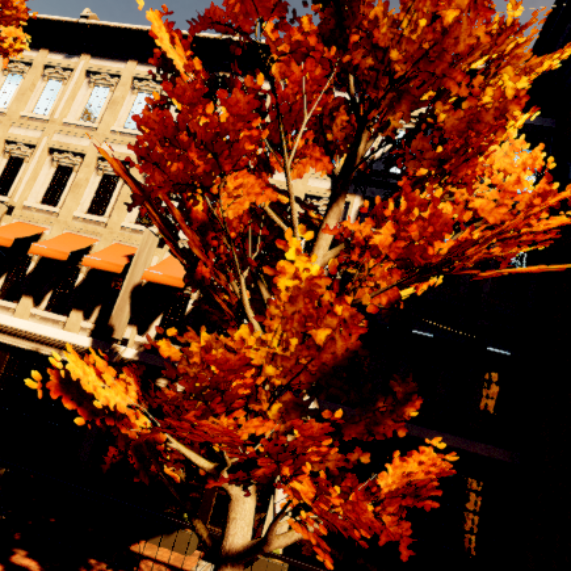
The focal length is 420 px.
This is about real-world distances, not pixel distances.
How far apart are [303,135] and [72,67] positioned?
13618 mm

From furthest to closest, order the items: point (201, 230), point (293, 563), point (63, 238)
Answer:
point (63, 238)
point (293, 563)
point (201, 230)

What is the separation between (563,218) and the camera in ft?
12.9

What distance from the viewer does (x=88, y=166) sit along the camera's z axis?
13.0 metres

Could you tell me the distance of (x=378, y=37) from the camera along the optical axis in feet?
14.0

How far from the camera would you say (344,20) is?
14.2 ft

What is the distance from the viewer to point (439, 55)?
4149mm

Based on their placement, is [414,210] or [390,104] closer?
[414,210]

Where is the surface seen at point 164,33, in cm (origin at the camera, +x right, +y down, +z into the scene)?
(-130, -274, 460)

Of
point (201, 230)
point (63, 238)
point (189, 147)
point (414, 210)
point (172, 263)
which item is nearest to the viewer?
point (189, 147)

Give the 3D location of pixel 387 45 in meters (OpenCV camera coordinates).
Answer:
(1.07, -2.50, 4.28)

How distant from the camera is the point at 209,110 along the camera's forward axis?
11.5ft

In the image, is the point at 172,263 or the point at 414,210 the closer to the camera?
the point at 414,210

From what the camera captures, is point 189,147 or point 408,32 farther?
point 408,32

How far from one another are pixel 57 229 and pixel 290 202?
411 inches

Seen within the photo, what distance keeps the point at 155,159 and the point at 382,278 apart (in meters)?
2.64

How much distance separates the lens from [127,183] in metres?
4.56

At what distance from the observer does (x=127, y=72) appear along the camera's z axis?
1381cm

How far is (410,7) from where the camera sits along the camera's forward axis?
13.4 ft

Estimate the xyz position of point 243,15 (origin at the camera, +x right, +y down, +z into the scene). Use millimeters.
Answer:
(-330, -2169, 3363)

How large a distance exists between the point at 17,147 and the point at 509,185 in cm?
1482

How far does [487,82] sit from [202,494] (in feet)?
32.5

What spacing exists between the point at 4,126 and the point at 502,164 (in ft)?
49.4
